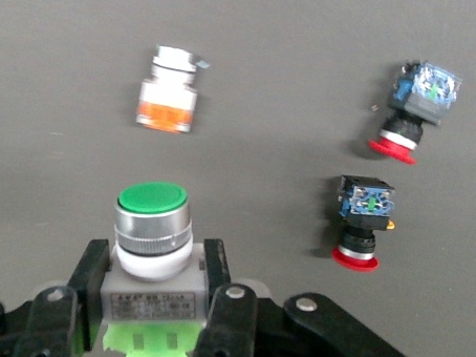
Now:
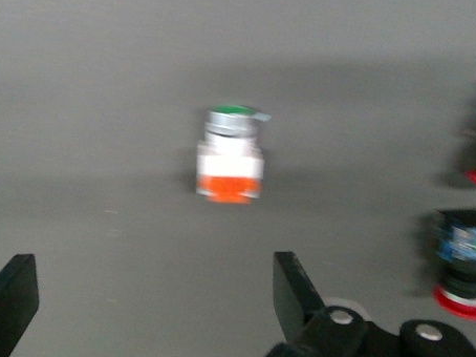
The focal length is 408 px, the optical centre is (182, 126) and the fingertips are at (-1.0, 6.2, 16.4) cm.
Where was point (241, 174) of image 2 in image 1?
[177, 106]
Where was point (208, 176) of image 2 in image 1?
[148, 103]
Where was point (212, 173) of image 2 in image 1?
[152, 101]
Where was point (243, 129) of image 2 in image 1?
[185, 65]
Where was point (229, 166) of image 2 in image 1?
[167, 96]
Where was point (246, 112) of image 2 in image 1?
[190, 53]
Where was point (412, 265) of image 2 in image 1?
[315, 224]
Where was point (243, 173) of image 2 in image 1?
[179, 106]
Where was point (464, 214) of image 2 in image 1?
[363, 178]
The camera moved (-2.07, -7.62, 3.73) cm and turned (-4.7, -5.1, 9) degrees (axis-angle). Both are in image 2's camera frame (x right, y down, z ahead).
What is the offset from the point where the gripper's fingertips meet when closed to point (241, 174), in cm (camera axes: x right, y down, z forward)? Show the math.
Match in image 1: (177, 106)
Lens distortion: small
Corrected for the turn = (177, 106) rotated by (4.7, 5.1, -9) degrees = (208, 70)
Disparity in y = 70 - 174 = -104 px
Pixels from centre = 70 - 126 = -56 px
Depth = (focal length * move down - pixels from centre * move ahead) / disparity = (408 * (-7.62) - (-56) * 3.73) / (-104) = (-3108.96 - (-208.88)) / (-104) = -2900.08 / (-104) = 27.9 cm
Right of the camera = (x - centre x) * depth / focal length = (241 - 182) * 27.9 / 408 = 4.0 cm
Down from the camera = (y - centre y) * depth / focal length = (174 - 126) * 27.9 / 408 = 3.3 cm
Offset = (right, down, depth) - fingertips = (4.0, 3.3, 27.9) - (-1.0, 6.2, 16.4) = (5.0, -2.9, 11.5) cm
Between the fingers? no
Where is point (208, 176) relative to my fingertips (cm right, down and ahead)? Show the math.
Match in image 1: (148, 103)
Lens distortion: small
Corrected for the turn = (148, 103) rotated by (4.7, 5.1, -9) degrees = (178, 72)
Disparity in y = 72 - 176 = -104 px
Pixels from centre = 72 - 126 = -54 px
Depth = (focal length * move down - pixels from centre * move ahead) / disparity = (408 * (-7.62) - (-54) * 3.73) / (-104) = (-3108.96 - (-201.42)) / (-104) = -2907.54 / (-104) = 28.0 cm
Right of the camera = (x - centre x) * depth / focal length = (208 - 182) * 28.0 / 408 = 1.8 cm
Down from the camera = (y - centre y) * depth / focal length = (176 - 126) * 28.0 / 408 = 3.4 cm
Offset = (right, down, depth) - fingertips = (1.8, 3.4, 28.0) - (-1.0, 6.2, 16.4) = (2.8, -2.8, 11.6) cm
Between the fingers? no
